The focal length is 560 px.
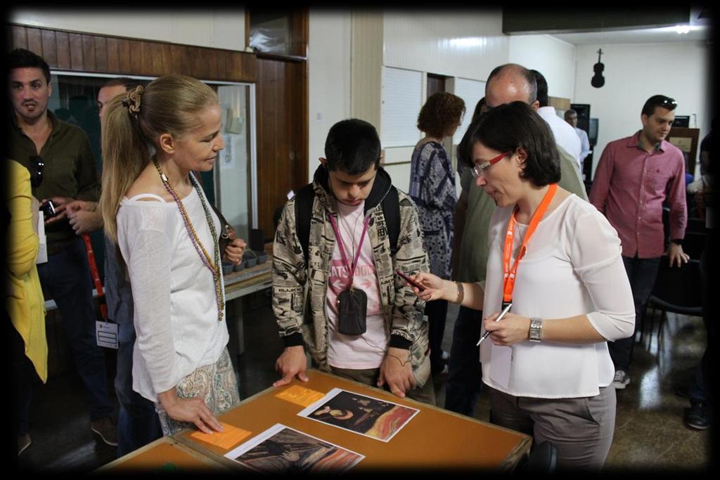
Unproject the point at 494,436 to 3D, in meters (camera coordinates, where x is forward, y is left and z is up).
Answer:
(1.32, -0.32, -0.47)

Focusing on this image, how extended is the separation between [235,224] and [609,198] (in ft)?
9.53

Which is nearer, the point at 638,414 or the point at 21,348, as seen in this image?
the point at 21,348

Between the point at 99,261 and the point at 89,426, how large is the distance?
3.62 feet

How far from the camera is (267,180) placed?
4.91 meters

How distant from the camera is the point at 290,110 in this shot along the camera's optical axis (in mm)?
5047

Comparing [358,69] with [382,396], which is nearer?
[382,396]

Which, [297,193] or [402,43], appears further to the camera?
[402,43]

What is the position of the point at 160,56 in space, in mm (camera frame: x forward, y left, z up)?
(3738, 1339, 1233)

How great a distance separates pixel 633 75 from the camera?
12.7 metres

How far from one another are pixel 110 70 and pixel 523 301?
3.10 meters

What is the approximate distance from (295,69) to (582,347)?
4.22 metres

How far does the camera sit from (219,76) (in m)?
4.22

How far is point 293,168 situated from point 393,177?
1604mm

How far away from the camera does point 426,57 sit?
6.82 meters

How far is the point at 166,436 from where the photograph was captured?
1.35m

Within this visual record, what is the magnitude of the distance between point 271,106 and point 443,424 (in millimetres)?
3946

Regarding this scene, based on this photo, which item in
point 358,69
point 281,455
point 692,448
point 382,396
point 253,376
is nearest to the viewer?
point 281,455

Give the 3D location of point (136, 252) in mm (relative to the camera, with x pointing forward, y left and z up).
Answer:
(1249, 501, -28)

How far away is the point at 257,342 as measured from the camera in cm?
407

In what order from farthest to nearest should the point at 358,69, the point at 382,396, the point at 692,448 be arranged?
1. the point at 358,69
2. the point at 692,448
3. the point at 382,396

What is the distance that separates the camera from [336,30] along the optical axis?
5320mm

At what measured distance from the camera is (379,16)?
5719mm
